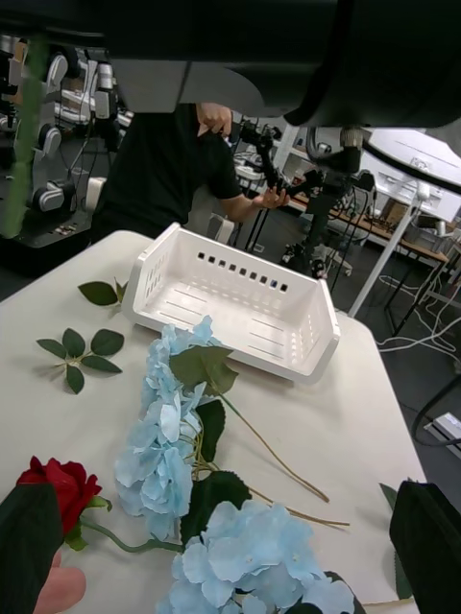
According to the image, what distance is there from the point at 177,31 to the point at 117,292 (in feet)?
2.053

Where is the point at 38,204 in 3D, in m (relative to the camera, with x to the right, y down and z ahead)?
(-1.064, -0.577, 2.099)

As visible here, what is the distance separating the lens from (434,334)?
125.10 inches

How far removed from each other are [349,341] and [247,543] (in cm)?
66.8

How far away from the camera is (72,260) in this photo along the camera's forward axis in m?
0.782

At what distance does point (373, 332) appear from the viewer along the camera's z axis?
286.7 centimetres

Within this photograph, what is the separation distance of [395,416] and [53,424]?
1.903ft

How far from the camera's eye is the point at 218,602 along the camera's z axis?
28.6 cm

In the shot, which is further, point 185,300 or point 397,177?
point 397,177

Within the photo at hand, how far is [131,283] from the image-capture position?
0.626m

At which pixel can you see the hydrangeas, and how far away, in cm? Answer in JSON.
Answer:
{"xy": [163, 432], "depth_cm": 38.1}

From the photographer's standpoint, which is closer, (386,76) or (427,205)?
(386,76)

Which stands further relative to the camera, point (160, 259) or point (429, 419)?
point (429, 419)

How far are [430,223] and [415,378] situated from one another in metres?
1.103

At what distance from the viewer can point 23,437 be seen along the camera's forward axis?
1.365 feet

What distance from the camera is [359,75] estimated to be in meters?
0.126

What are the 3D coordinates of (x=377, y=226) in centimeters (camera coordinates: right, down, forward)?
(110.8, -59.9, 278.5)

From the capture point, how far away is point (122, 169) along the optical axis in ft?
4.566
